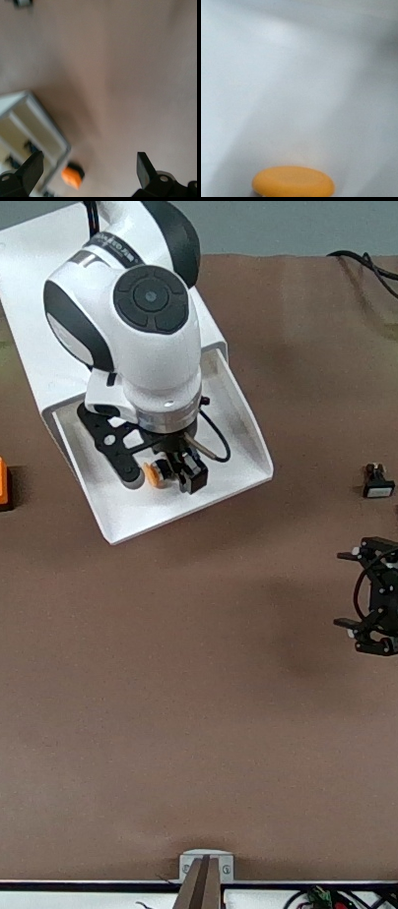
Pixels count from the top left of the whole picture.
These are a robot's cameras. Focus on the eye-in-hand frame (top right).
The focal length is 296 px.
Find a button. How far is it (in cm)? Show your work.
Location: (293, 184)
Edges: (253, 187), (334, 187)
Span in the image = 334 − 253 = 81 px
True span ≈ 4.0 cm
Distance from the camera = focal length × true span / span in the image = 296 × 4.0 / 81 = 14.6 cm
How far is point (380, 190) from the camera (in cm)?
16.5
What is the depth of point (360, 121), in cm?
15.9
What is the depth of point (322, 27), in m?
0.152
